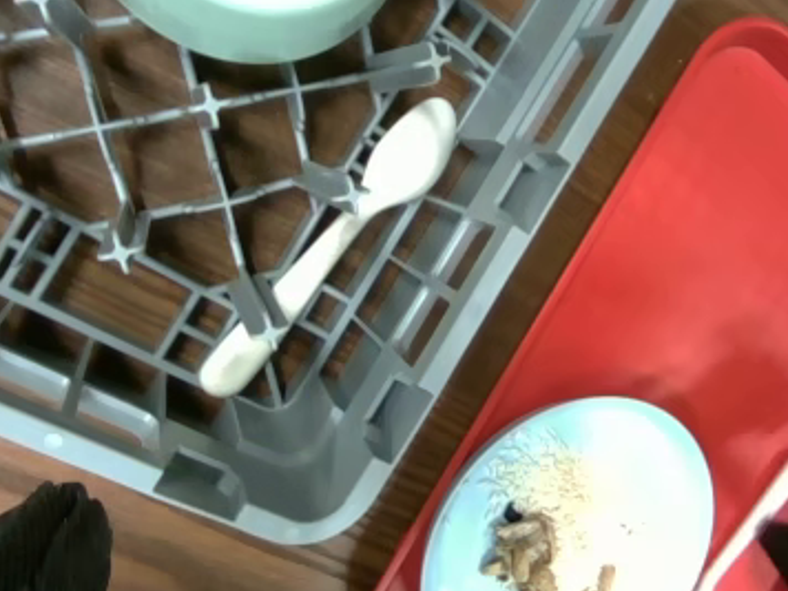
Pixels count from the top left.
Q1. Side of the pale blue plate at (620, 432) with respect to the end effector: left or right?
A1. Right, that's it.

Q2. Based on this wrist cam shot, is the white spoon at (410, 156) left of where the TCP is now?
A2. yes

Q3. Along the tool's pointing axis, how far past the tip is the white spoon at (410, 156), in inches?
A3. 9 inches ahead.

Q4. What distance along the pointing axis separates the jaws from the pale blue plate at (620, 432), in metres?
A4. The pale blue plate at (620, 432) is 0.25 metres ahead.

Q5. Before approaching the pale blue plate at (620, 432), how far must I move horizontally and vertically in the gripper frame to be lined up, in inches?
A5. To center the pale blue plate at (620, 432) on the tool axis, the gripper moves 4 inches to the right and 7 inches down.

